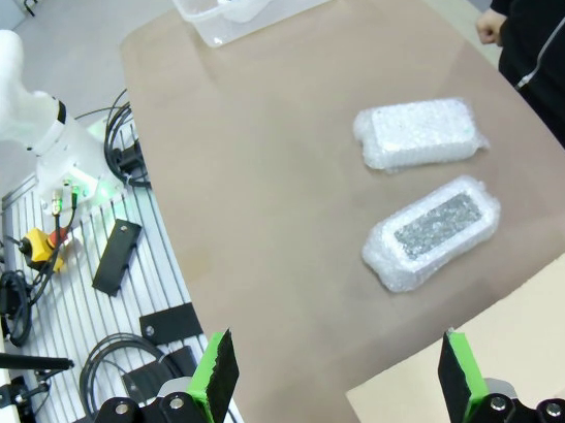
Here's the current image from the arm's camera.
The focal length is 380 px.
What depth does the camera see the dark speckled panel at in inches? 16.6 inches
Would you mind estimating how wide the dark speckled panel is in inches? 1.5 inches
